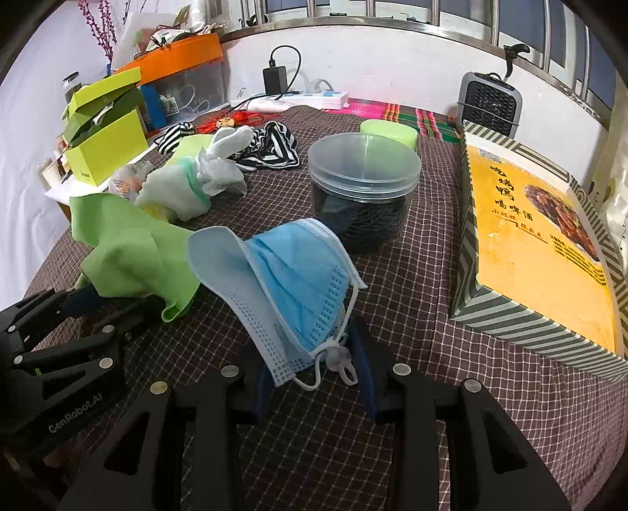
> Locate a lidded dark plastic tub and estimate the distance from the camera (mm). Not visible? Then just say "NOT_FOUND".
(363, 185), 115 mm
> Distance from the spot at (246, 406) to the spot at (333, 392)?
52 mm.
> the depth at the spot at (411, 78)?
379 mm.
